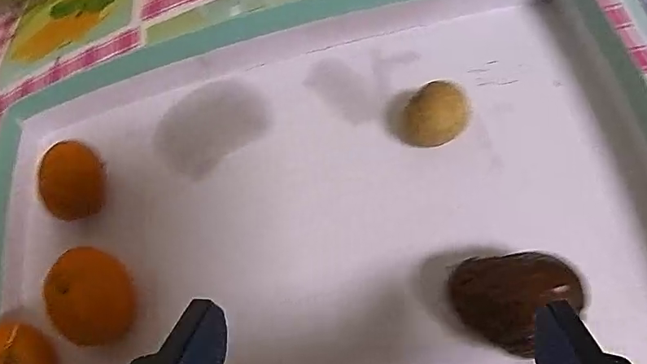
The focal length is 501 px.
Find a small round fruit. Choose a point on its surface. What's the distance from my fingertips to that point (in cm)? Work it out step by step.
Where the fingertips would meet: pixel (379, 313), depth ≈ 12.9 cm
Small round fruit: pixel (438, 114), depth ≈ 18.3 cm
Forward = object depth - fingertip depth = 18.3 - 12.9 = 5.4 cm
Right of the fingertips ≈ 2.2 cm
Down from the fingertips ≈ -5.9 cm
Distance = √(forward² + right² + down²) = √(5.4² + 2.2² + (-5.9)²) = 8.3 cm
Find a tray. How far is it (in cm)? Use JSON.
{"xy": [622, 160], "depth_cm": 18.2}
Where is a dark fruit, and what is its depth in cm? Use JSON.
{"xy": [513, 299], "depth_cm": 14.2}
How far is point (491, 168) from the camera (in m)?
0.189
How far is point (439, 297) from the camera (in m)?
0.171
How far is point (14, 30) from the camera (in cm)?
28.2
